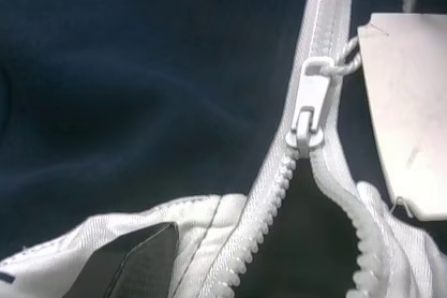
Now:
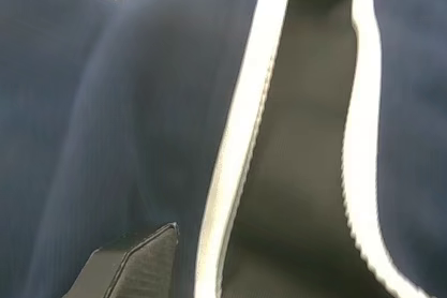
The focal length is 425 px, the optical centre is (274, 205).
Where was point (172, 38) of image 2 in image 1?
out of view
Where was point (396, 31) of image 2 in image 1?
out of view
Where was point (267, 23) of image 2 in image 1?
out of view
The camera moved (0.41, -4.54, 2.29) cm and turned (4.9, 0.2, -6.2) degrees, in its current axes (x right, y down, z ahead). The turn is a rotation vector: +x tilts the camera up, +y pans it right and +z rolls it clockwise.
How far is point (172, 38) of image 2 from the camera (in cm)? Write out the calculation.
Match in image 1: out of view, so can't triangulate
Depth ≈ 10.7 cm
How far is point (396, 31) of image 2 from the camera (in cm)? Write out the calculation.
Match in image 1: out of view, so can't triangulate
Depth ≈ 12.4 cm
